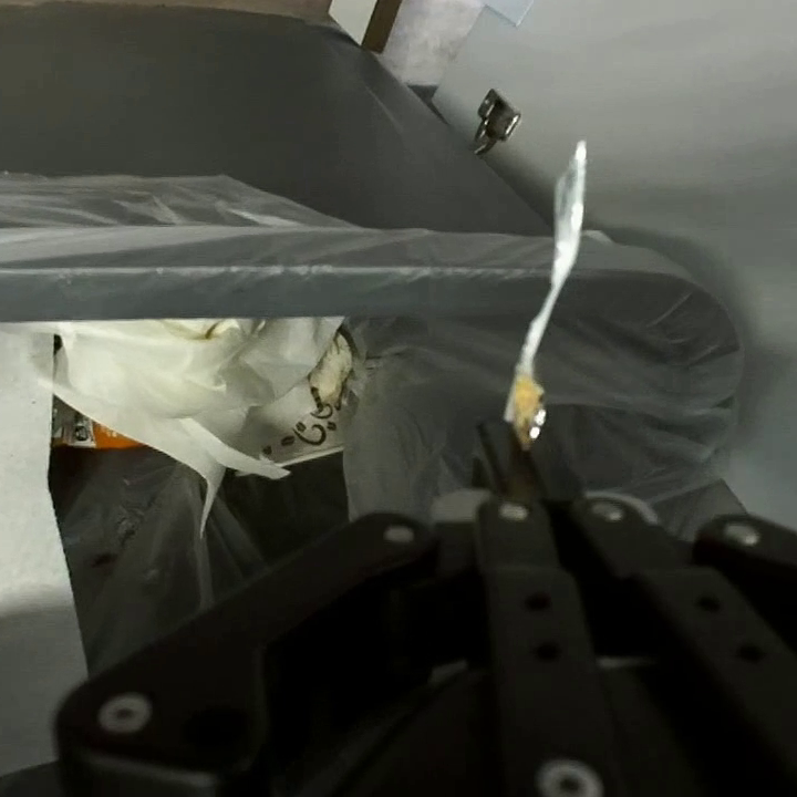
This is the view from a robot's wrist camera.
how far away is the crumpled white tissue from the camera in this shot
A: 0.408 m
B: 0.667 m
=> A: 0.408 m
